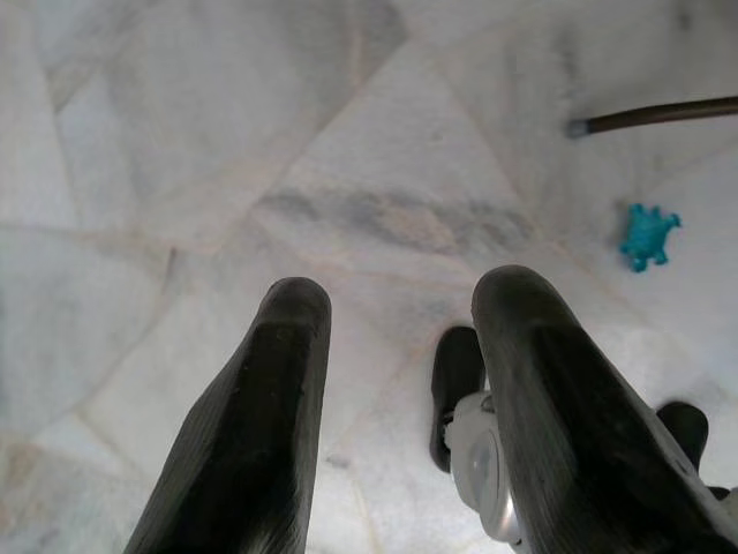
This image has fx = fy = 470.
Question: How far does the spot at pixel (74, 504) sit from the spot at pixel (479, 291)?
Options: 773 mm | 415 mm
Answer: 773 mm

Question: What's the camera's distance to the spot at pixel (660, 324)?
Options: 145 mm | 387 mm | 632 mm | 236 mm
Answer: 632 mm

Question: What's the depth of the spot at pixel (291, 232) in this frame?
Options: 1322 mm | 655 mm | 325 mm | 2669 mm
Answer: 655 mm

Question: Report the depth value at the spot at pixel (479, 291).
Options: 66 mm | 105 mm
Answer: 105 mm

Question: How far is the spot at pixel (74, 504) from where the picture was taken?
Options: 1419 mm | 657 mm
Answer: 657 mm

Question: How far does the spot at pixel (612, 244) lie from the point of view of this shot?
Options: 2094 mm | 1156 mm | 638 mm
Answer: 638 mm

